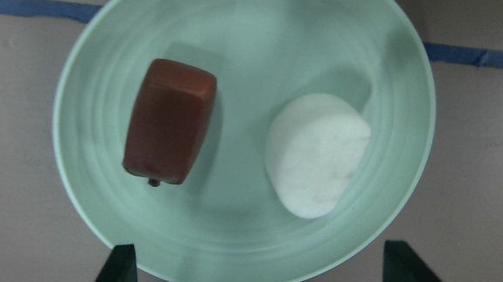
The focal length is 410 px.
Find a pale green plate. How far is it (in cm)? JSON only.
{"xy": [286, 24], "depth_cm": 21.2}
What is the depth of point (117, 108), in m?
0.221
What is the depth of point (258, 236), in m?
0.255
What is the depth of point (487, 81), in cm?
23.7
